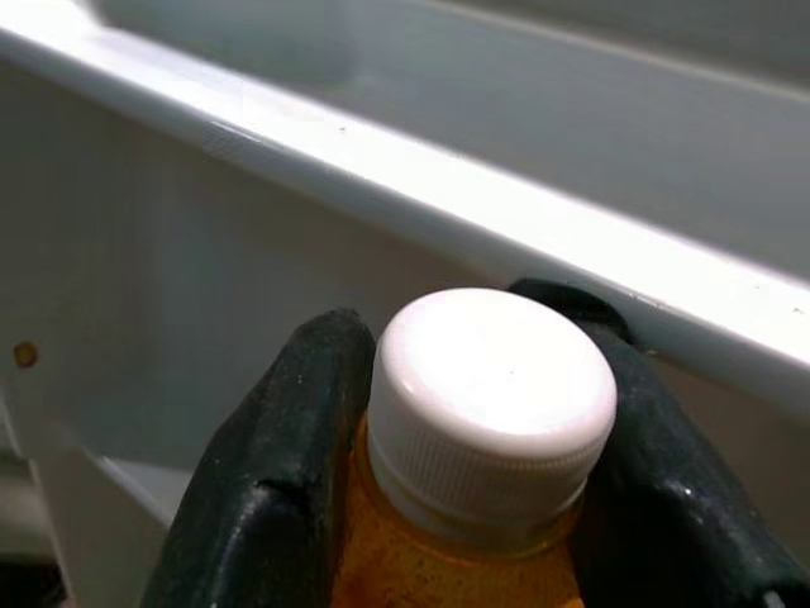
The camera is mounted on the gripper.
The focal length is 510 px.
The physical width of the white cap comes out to 2.8 cm.
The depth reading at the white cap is 5.7 cm.
